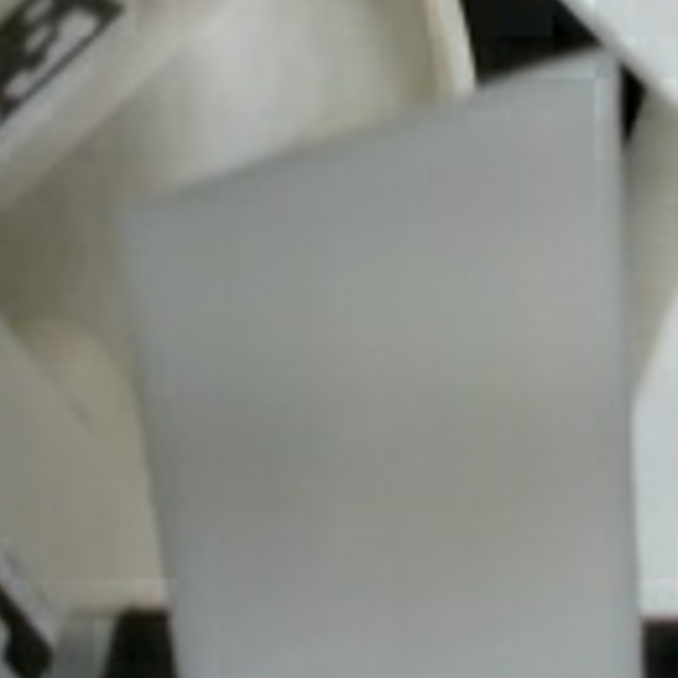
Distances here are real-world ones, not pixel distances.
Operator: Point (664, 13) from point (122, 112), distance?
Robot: 9.0 cm
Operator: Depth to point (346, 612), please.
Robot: 7.2 cm
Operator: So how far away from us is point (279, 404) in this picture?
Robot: 7.0 cm
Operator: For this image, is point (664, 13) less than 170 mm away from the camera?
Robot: Yes
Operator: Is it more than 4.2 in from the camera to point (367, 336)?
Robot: No
